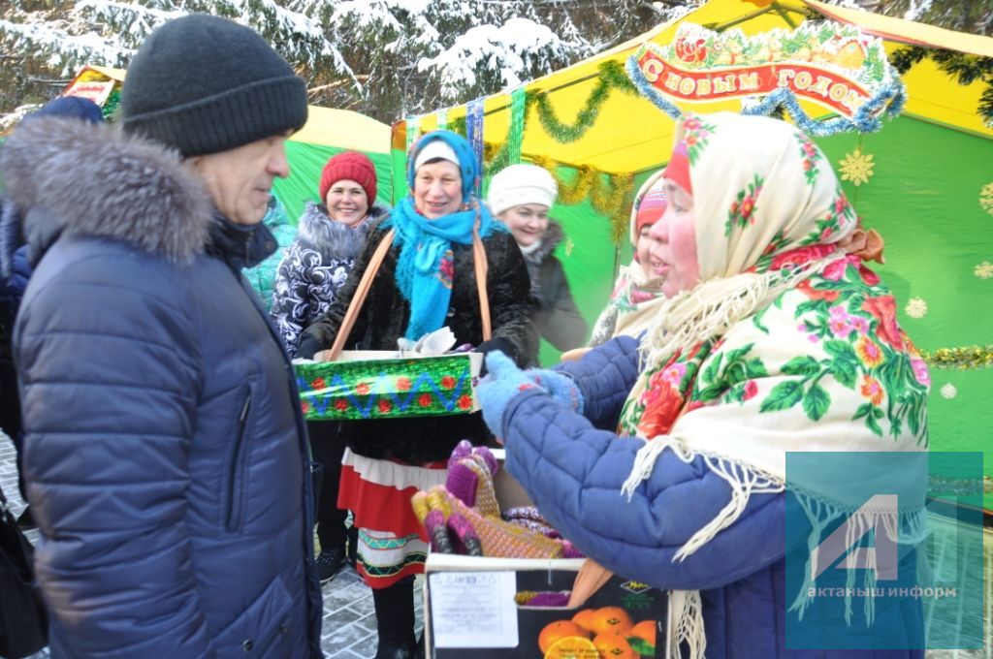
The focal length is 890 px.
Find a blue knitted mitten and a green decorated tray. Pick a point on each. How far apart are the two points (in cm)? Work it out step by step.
Blue knitted mitten: pixel (499, 389), depth ≈ 134.8 cm
Green decorated tray: pixel (387, 386), depth ≈ 201.9 cm
Gap across the image ≈ 25.5 cm
Depth gap = 201.9 - 134.8 = 67.1 cm
Total distance = √(gap across the image² + depth gap²) = √(25.5² + 67.1²) = 71.8 cm
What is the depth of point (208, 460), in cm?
121.5
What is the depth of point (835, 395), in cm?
114.1
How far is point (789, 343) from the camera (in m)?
1.168
